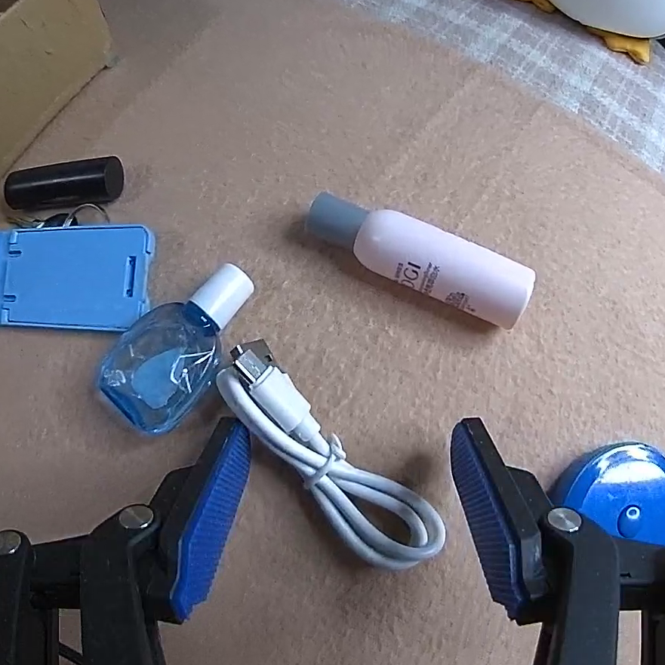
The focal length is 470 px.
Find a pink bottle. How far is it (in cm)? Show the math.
Pixel: (430, 267)
Opposite edges: (309, 209), (528, 303)
Apparent size = √((528 - 309)² + (303 - 209)²) = 238 px
Actual size ≈ 7.2 cm
Distance = focal length · actual size / apparent size = 470 · 7.2 / 238 = 14.2 cm
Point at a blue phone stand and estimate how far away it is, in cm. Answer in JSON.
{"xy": [60, 278], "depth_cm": 13.9}
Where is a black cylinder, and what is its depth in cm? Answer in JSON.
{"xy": [64, 182], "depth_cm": 14.7}
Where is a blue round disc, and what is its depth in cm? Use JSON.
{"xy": [623, 494], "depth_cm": 11.3}
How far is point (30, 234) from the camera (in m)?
0.14
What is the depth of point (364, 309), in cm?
14.6
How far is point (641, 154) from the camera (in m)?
0.18
